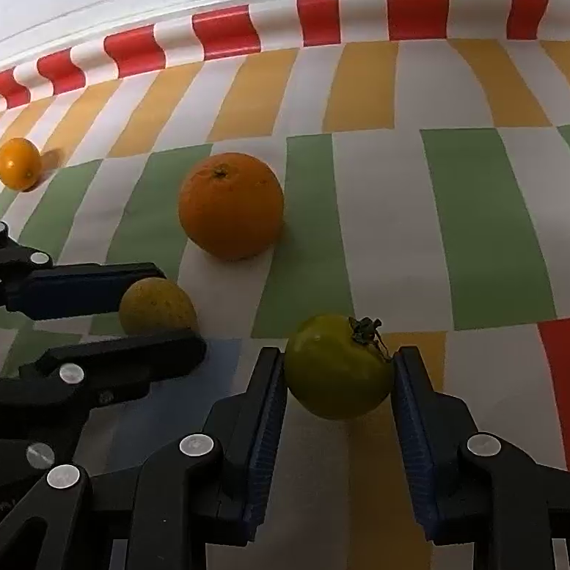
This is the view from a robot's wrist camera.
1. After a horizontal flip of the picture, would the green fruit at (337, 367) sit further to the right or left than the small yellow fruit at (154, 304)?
left
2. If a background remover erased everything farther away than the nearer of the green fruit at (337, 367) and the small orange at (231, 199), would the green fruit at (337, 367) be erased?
no
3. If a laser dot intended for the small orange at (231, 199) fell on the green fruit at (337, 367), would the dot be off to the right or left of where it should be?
right
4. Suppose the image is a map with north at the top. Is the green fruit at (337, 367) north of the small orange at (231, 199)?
no
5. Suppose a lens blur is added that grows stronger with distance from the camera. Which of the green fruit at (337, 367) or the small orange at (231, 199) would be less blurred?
the green fruit
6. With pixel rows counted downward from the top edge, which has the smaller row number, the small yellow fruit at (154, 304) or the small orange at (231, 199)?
the small orange
